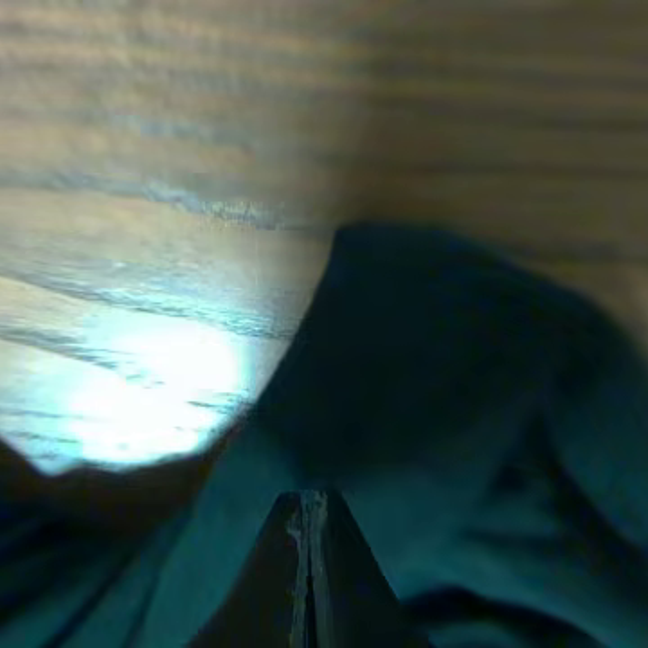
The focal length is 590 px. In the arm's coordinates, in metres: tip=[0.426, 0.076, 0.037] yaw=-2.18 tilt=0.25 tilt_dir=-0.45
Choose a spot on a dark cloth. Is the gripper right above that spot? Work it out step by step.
Dark cloth: pixel (463, 404)
Where the gripper would land: (315, 441)
Offset right in the picture ≈ 0.033 m
Offset up in the picture ≈ 0.010 m
Picture right, in the arm's axes = (cos(yaw), sin(yaw)) = (cos(-2.18), sin(-2.18)) = (-0.572, -0.820)
Picture up, in the arm's axes = (-sin(yaw), cos(yaw)) = (0.820, -0.572)
Move = offset right × picture right + offset up × picture up = 0.033 × (-0.572, -0.820) + 0.010 × (0.820, -0.572) = (-0.011, -0.033) m
Target = tip + move = (0.426, 0.076) + (-0.011, -0.033) = (0.415, 0.043) m
Length of the move = √((-0.011)² + (-0.033)²) = 0.035 m
Lined up (within 0.02 m)? 0.035 ≥ 0.02, so no
